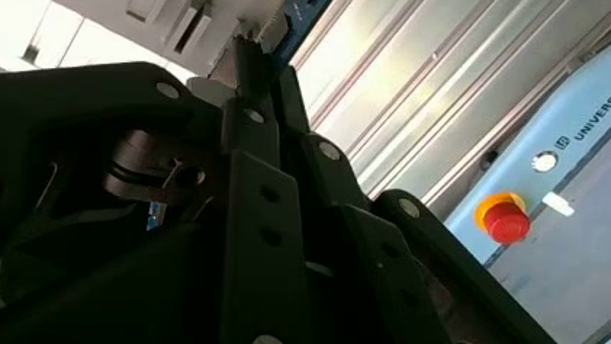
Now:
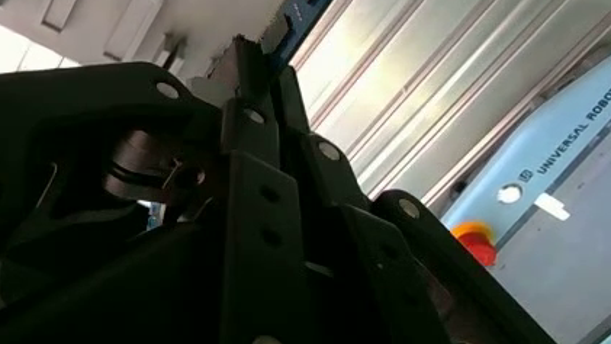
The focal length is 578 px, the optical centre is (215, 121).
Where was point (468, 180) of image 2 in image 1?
[499, 149]
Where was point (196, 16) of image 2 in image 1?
out of view
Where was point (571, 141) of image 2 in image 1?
[610, 105]
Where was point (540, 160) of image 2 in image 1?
[578, 126]
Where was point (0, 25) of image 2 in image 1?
out of view
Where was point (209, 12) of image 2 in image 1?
out of view
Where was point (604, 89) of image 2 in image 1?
out of view
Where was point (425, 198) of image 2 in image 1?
[454, 169]
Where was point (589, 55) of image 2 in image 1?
out of view
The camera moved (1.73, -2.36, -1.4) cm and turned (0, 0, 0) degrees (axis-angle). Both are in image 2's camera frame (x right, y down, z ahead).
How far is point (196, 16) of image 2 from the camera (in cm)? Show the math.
In image 1: out of view, so can't triangulate
Depth ~ 36.9 cm
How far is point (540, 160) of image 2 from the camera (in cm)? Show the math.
In image 1: (578, 126)
Lens distortion: small
Corrected for the turn = (578, 126) rotated by (0, 0, 0) degrees = (578, 126)
Disparity in x = 578 - 540 = 38 px
Pixels from centre = 578 - 215 = 363 px
Depth = (focal length * move right - pixels from centre * move ahead) / disparity = (578 * 1.73 - 363 * (-1.4)) / 38 = (999.94 - (-508.2)) / 38 = 1508.14 / 38 = 39.7 cm
